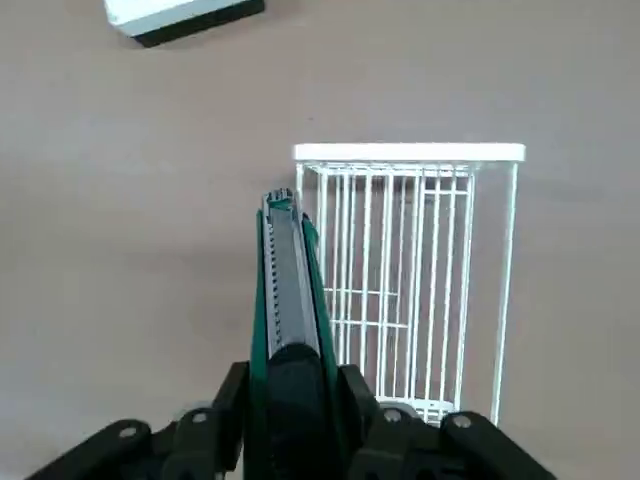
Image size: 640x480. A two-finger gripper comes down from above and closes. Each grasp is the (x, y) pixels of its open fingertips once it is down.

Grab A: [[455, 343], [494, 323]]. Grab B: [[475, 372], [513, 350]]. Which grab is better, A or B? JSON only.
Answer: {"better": "B", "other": "misses"}

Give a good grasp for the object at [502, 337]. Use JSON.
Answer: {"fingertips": [[491, 383], [508, 344]]}

